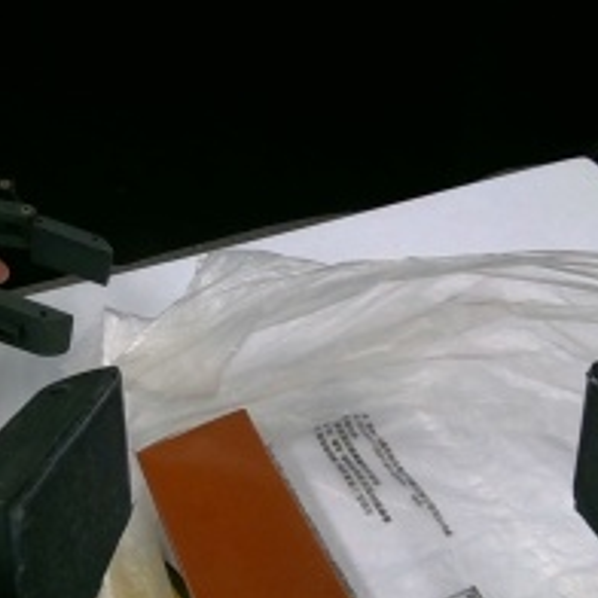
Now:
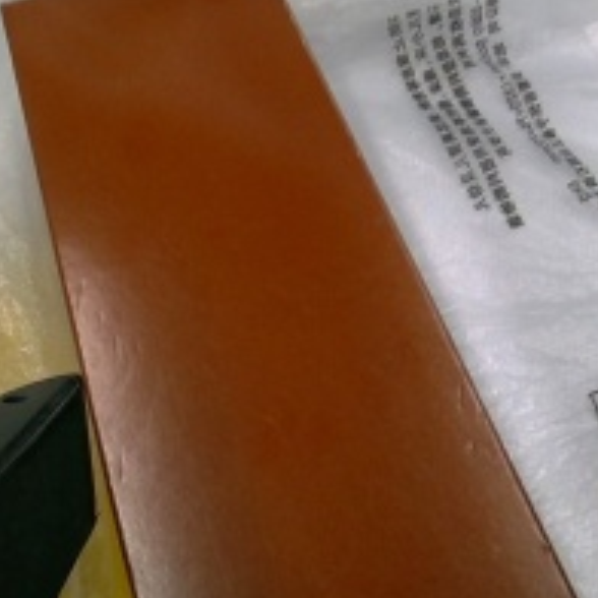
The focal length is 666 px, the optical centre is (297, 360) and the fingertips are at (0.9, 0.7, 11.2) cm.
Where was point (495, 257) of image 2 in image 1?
[378, 539]
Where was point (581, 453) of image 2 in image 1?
out of view
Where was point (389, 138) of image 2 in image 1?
[317, 480]
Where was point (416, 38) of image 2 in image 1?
[326, 425]
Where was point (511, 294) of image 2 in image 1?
[388, 558]
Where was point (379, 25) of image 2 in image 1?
[306, 423]
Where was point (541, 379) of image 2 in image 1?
out of view
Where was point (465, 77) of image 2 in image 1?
[353, 442]
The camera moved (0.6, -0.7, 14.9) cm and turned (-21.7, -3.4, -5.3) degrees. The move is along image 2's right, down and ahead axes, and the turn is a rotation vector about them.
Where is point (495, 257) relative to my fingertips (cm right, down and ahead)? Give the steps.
Match in image 1: (378, 539)
Lens distortion: small
With the camera's turn undone = (378, 539) rotated by (21.7, 3.4, 5.3) degrees = (411, 291)
Parallax in x = 411 - 495 = -84 px
Pixels from centre = 411 - 297 = 114 px
Depth = (focal length * move right - pixels from centre * move ahead) / parallax = (666 * 0.6 - 114 * 14.9) / (-84) = (399.6 - 1698.6) / (-84) = -1299 / (-84) = 15.5 cm
Right of the camera = (x - centre x) * depth / focal length = (495 - 297) * 15.5 / 666 = 4.6 cm
Down from the camera = (y - centre y) * depth / focal length = (257 - 360) * 15.5 / 666 = -2.4 cm
From the fingertips = (right, down, depth) - fingertips = (4.6, -2.4, 15.5) - (0.9, 0.7, 11.2) = (3.7, -3.1, 4.3) cm
Between the fingers? no
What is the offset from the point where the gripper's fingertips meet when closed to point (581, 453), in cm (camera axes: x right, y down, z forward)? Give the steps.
Match in image 1: out of view, so can't triangulate
Estimated depth ~ 13.4 cm
Right of the camera = (x - centre x) * depth / focal length = (581 - 297) * 13.4 / 666 = 5.7 cm
Down from the camera = (y - centre y) * depth / focal length = (453 - 360) * 13.4 / 666 = 1.9 cm
From the fingertips = (right, down, depth) - fingertips = (5.7, 1.9, 13.4) - (0.9, 0.7, 11.2) = (4.8, 1.2, 2.2) cm
Between the fingers? no
